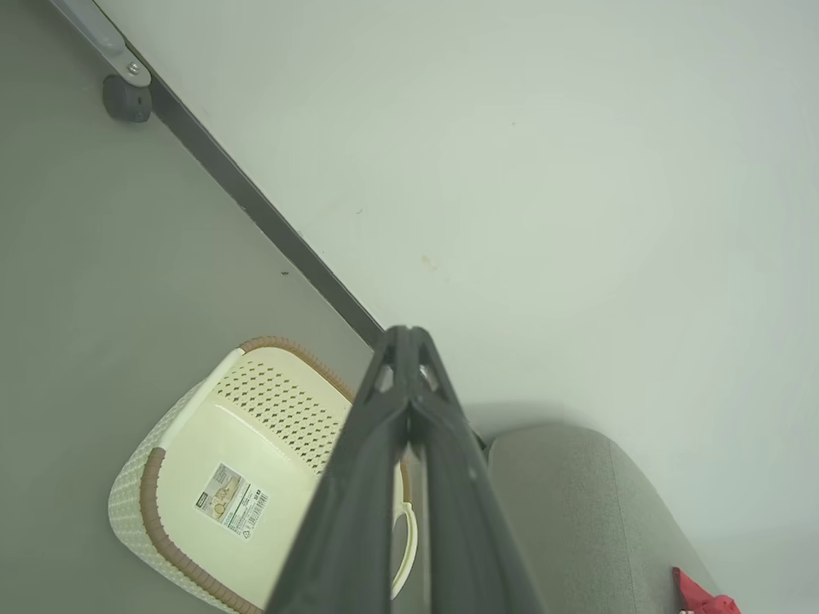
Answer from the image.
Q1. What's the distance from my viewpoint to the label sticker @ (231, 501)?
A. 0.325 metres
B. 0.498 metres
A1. B

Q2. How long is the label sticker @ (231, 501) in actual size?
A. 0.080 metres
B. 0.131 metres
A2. A

